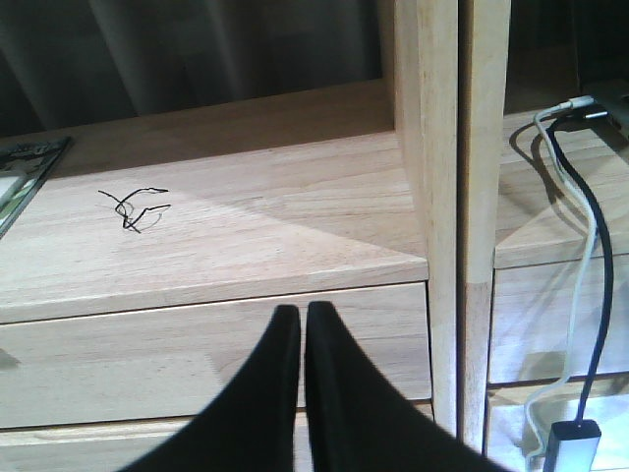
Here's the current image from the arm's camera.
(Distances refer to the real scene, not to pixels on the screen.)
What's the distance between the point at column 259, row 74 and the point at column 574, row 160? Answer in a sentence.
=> It's about 42 cm.
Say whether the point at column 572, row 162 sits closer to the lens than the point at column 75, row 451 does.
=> Yes
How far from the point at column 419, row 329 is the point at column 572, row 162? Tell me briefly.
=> Around 17 cm.
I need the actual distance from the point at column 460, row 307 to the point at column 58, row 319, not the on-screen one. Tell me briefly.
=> Roughly 29 cm.
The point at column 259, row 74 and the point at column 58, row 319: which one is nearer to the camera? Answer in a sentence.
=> That's the point at column 58, row 319.
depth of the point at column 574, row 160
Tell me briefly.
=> Estimated at 37 cm.
